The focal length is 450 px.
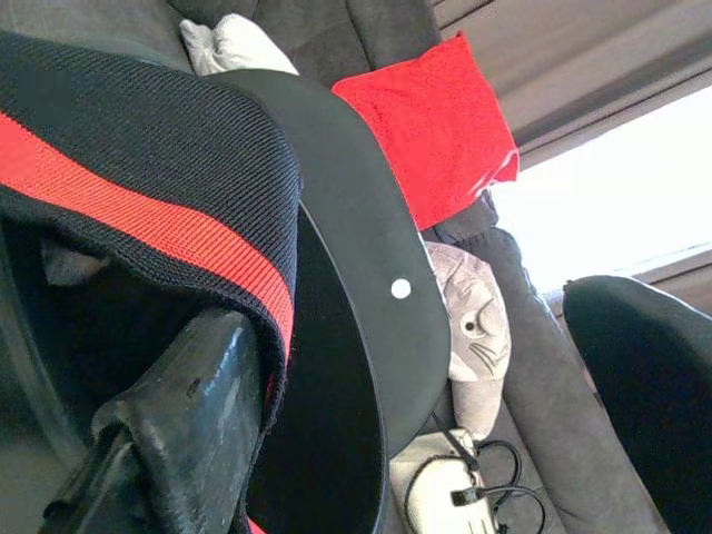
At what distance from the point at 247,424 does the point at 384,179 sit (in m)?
0.436

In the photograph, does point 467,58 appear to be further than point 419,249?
Yes

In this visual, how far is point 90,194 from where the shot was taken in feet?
0.296

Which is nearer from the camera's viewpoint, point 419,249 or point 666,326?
point 666,326

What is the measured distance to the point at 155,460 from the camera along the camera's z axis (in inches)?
2.21

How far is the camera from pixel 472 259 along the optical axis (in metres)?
0.992

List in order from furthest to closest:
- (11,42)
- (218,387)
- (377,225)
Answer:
1. (377,225)
2. (11,42)
3. (218,387)

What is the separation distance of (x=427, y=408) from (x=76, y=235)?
0.422 meters

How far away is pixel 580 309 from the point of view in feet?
0.317

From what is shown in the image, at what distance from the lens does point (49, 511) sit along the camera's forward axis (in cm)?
5.2

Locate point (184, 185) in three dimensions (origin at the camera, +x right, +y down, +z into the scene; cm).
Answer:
(-3.8, -1.7, 9.8)

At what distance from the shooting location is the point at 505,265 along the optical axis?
1.170 m

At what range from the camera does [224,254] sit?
0.285 ft

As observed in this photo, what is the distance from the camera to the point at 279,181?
0.113 metres

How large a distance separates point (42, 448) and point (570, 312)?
0.408 ft

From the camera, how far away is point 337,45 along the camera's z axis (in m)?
1.074

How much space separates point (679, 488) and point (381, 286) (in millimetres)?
399

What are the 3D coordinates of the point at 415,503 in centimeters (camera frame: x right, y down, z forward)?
(11.4, 47.4, 88.2)

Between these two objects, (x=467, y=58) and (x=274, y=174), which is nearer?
(x=274, y=174)

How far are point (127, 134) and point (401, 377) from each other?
0.391 meters

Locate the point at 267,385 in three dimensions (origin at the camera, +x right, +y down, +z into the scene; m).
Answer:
(-0.018, 0.025, 0.089)

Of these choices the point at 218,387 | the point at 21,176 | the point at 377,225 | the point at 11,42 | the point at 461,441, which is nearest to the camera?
the point at 218,387

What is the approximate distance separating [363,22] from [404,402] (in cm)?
95.9
